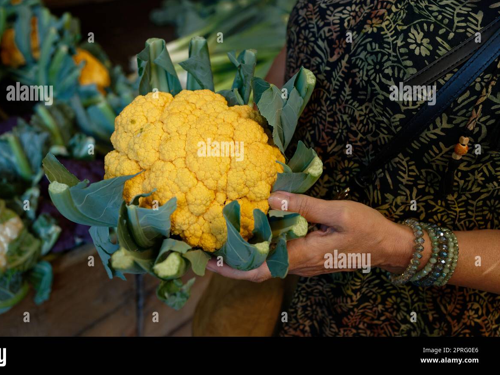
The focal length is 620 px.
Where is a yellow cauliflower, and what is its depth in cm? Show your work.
Location: (194, 160)
Endpoints: (116, 120), (267, 197)
Span in the image = √((267 − 116)² + (197 − 120)²) = 169 px
Actual span ≈ 15.7 cm
Distance = focal length × actual span ÷ span in the image = 620 × 15.7 ÷ 169 = 57.6 cm
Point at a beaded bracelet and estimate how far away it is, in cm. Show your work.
Location: (415, 253)
Endpoints: (403, 283), (419, 223)
Span in the image = √((419 − 403)² + (283 − 223)²) = 62 px
Actual span ≈ 5.9 cm
Distance = focal length × actual span ÷ span in the image = 620 × 5.9 ÷ 62 = 59.0 cm
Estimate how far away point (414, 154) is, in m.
0.580
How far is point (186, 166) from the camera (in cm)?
56.8
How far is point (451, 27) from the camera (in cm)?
54.8
